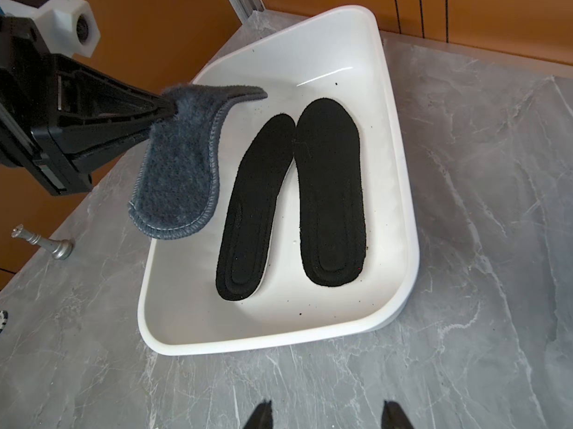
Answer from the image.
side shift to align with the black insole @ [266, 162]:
left: 7.7 centimeters
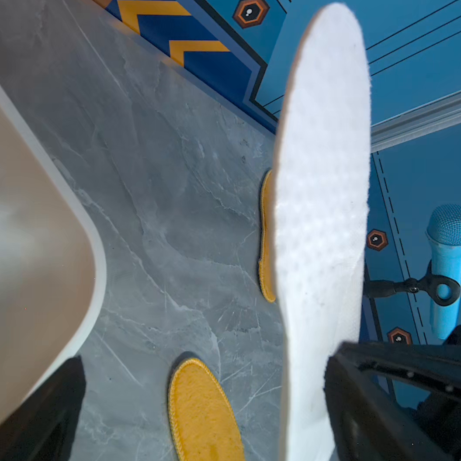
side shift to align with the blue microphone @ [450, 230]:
right: 28.6 centimeters
